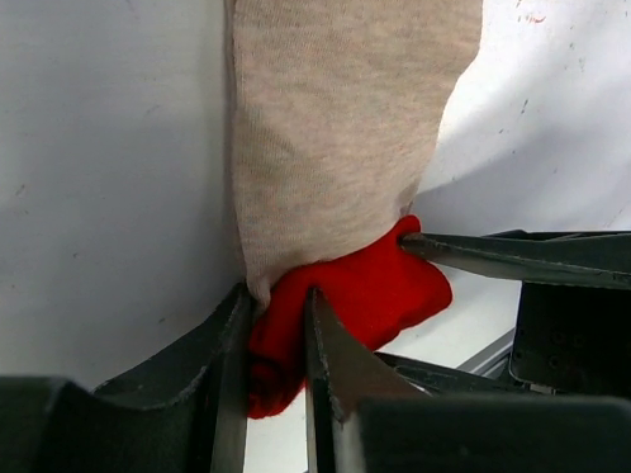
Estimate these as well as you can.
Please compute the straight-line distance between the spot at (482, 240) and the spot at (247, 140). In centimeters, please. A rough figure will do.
8 centimeters
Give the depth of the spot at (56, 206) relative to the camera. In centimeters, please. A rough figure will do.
10 centimeters
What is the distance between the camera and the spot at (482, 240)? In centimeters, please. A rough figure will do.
16 centimeters
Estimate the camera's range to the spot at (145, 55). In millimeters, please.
98 millimeters
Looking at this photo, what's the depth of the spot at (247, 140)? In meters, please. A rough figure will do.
0.12 meters
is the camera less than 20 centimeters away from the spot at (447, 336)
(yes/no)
No
